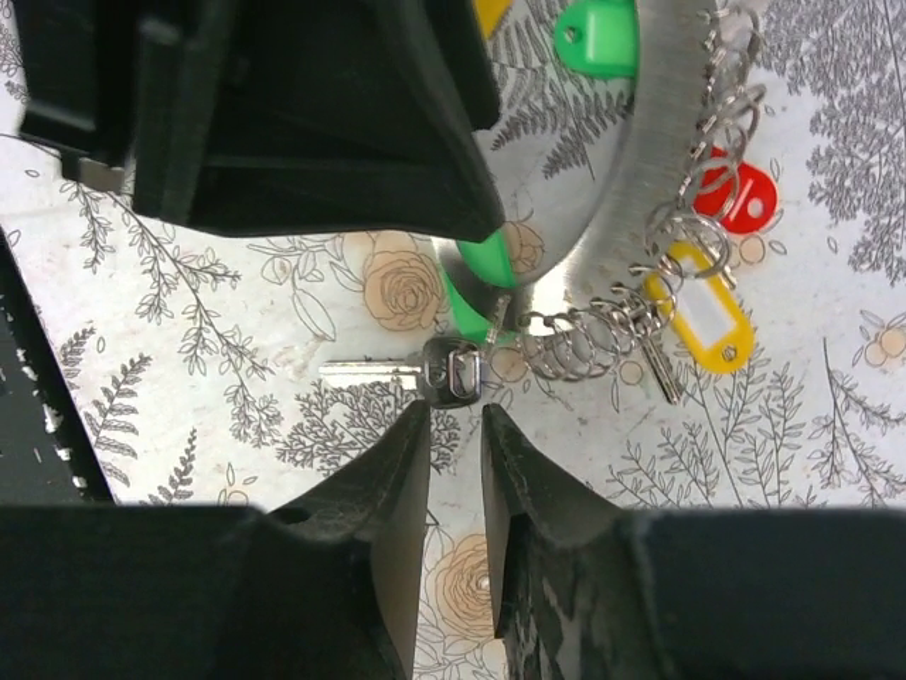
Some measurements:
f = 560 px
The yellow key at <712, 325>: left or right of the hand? Right.
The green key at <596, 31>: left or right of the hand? Right.
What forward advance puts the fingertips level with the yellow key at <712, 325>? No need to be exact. 4 cm.
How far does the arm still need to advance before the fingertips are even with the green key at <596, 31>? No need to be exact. 10 cm.
